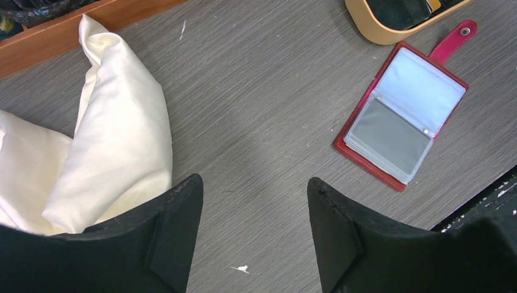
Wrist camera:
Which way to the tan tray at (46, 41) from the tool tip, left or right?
left
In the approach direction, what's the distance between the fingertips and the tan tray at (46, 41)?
0.177 metres
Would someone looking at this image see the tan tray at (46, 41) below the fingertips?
no
